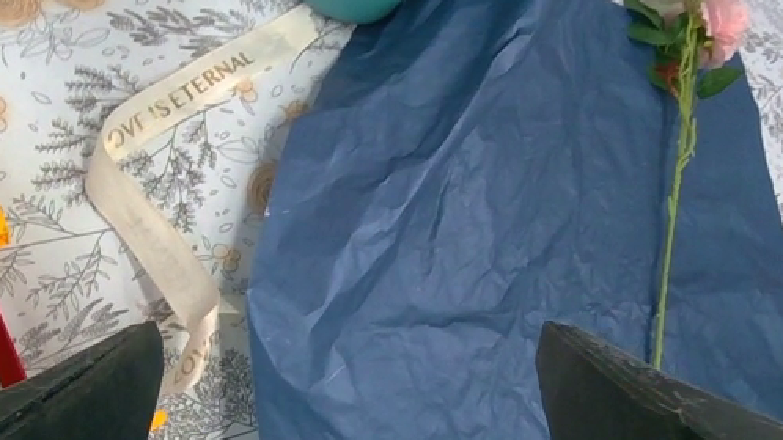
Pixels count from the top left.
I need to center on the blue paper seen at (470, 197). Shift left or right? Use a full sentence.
Relative to my fingers, the blue paper is on my right.
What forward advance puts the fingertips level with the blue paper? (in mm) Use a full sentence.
The gripper's remaining advance to be level with the blue paper is 232 millimeters.
